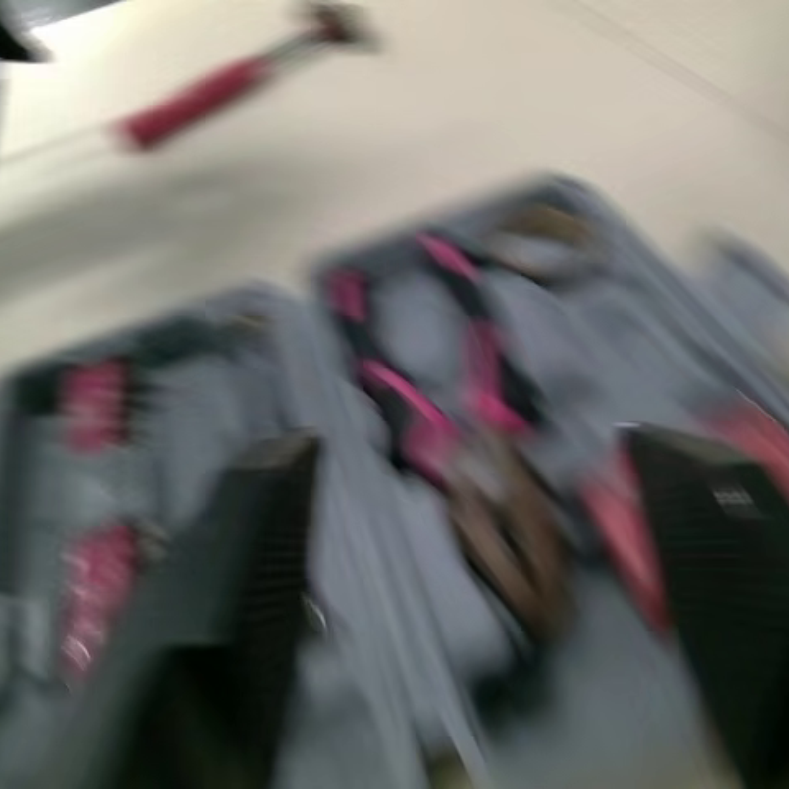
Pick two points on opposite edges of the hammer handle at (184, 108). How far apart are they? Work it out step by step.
Physical size ~ 11.0 cm
Edges: (127, 139), (272, 62)
Size in the image = sqrt((272 - 127)**2 + (139 - 62)**2) = 164 px
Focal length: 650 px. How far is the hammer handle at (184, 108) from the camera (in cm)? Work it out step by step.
Depth = focal length * physical size / size in the image = 650 * 11.0 / 164 = 43.6 cm
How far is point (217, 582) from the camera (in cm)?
6.6
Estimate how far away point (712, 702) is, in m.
0.075
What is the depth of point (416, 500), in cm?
19.1
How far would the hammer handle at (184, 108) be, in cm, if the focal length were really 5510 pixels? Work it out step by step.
Depth = focal length * physical size / size in the image = 5510 * 11.0 / 164 = 369.6 cm
